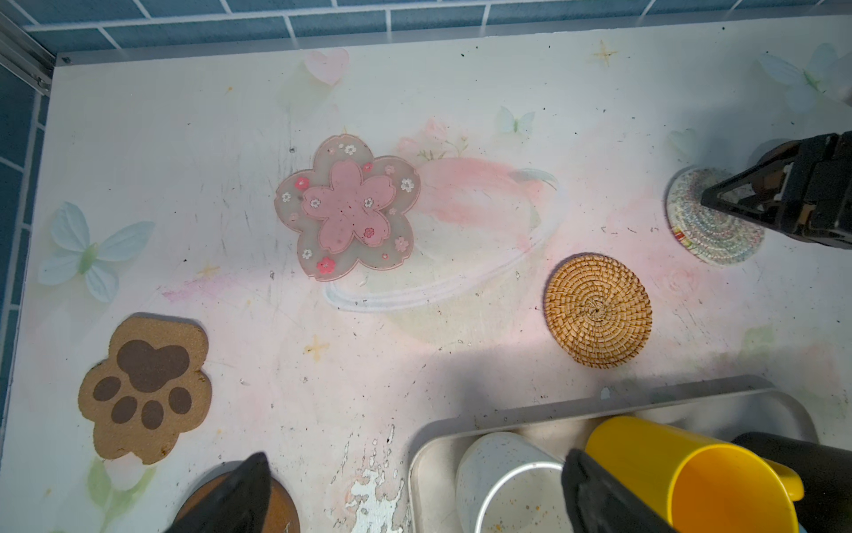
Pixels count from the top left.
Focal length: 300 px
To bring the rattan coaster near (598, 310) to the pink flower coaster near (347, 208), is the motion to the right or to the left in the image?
left
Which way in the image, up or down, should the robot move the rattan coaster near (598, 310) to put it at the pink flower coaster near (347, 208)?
up
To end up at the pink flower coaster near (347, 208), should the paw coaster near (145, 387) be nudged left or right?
right
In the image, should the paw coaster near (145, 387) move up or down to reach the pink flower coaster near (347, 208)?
up
